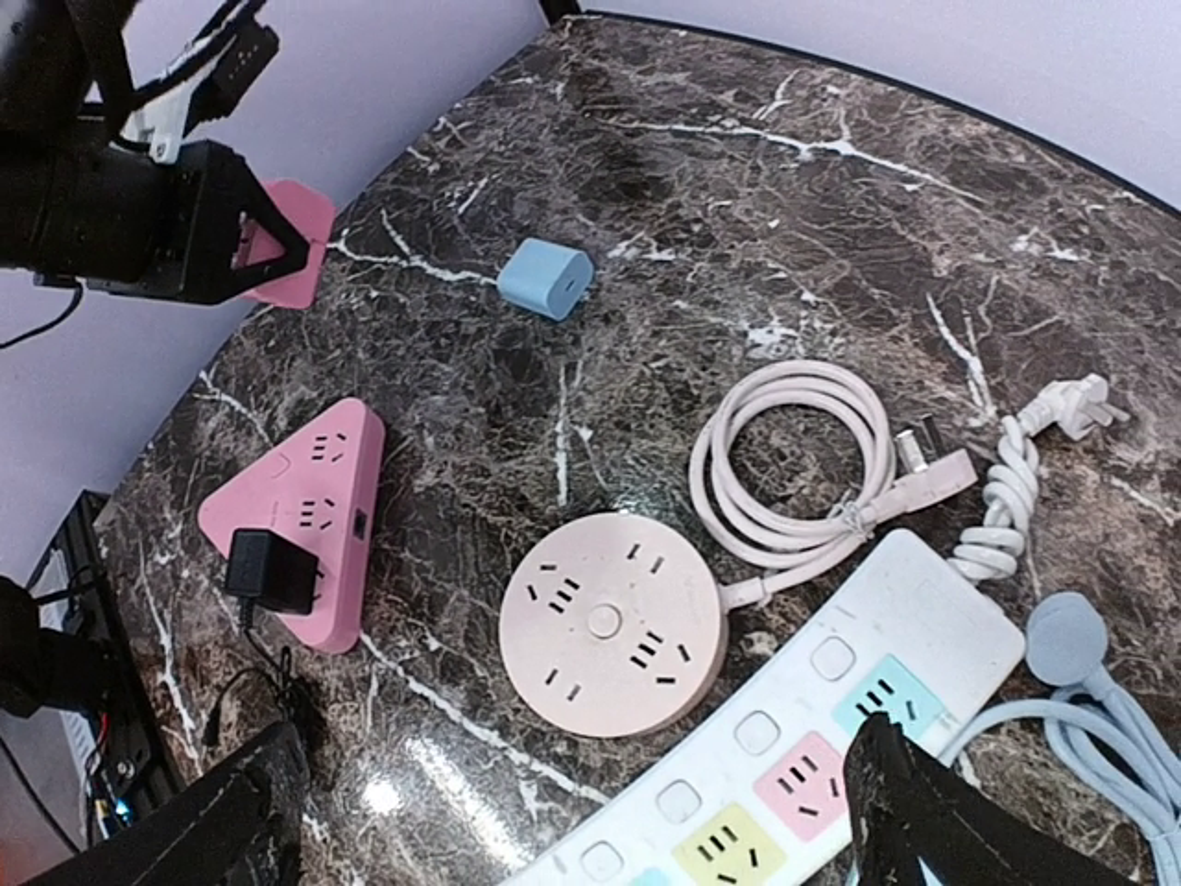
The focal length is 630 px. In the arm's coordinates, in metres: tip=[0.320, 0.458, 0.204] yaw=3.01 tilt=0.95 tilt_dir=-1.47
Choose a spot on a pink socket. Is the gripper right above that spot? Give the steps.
Pink socket: at (305, 510)
Where the gripper would land: (703, 746)
Offset right in the image: about -0.216 m
Offset up in the image: about 0.126 m
Image right, in the arm's axes = (cos(yaw), sin(yaw)) = (cos(3.01), sin(3.01)) = (-0.991, 0.131)
Image up, in the arm's axes = (-sin(yaw), cos(yaw)) = (-0.131, -0.991)
Move = offset right * image right + offset up * image up = -0.216 * (-0.991, 0.131) + 0.126 * (-0.131, -0.991) = (0.198, -0.153) m
Target = tip + move = (0.320, 0.458) + (0.198, -0.153) = (0.518, 0.305) m
Length of the move = sqrt(0.198^2 + (-0.153)^2) = 0.250 m
Lined up (within 0.02 m)? 0.250 >= 0.02, so no
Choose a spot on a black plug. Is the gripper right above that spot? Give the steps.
Black plug: at (274, 567)
Where the gripper would land: (703, 746)
Offset right in the image: about -0.196 m
Offset up in the image: about 0.079 m
Image right, in the arm's axes = (cos(yaw), sin(yaw)) = (cos(3.01), sin(3.01)) = (-0.991, 0.131)
Image up, in the arm's axes = (-sin(yaw), cos(yaw)) = (-0.131, -0.991)
Move = offset right * image right + offset up * image up = -0.196 * (-0.991, 0.131) + 0.079 * (-0.131, -0.991) = (0.184, -0.104) m
Target = tip + move = (0.320, 0.458) + (0.184, -0.104) = (0.504, 0.354) m
Length of the move = sqrt(0.184^2 + (-0.104)^2) = 0.211 m
Lined up (within 0.02 m)? 0.211 >= 0.02, so no
